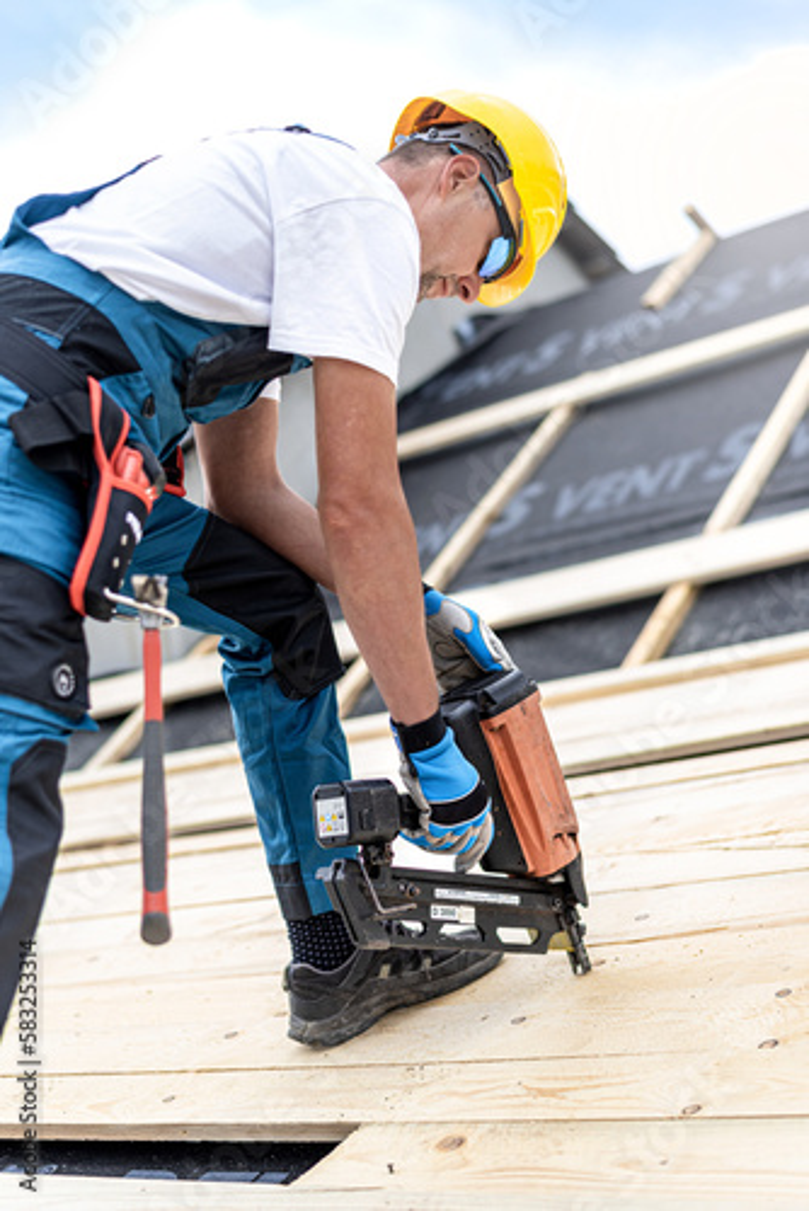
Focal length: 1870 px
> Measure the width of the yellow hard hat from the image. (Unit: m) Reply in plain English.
Looks like 0.19 m.
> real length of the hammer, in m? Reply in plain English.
Best guess, 0.34 m.
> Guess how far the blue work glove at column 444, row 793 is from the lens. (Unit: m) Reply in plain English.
The depth is 1.81 m.
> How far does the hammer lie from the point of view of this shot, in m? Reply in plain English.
The depth is 1.72 m.
